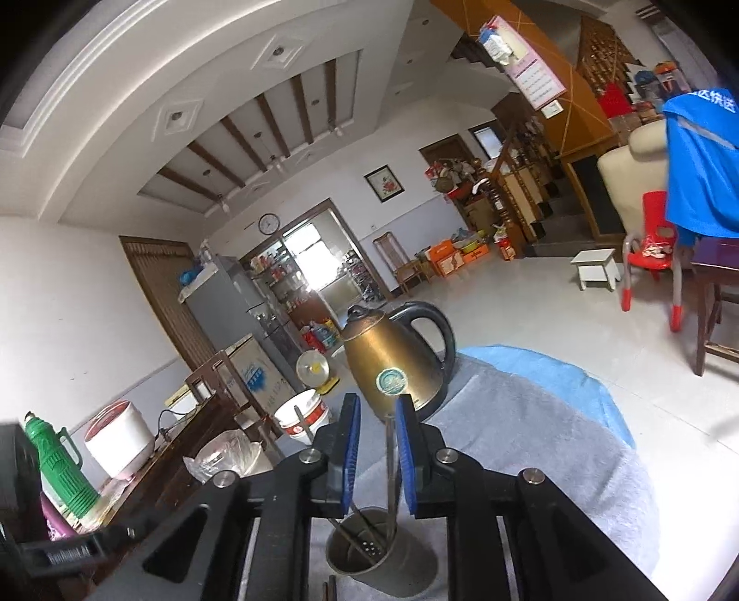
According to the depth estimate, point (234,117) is 6.3 ft from the camera.
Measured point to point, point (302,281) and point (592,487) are 15.5 ft apart.
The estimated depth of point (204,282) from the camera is 8.7 ft.
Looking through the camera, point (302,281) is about 15.1 ft away.
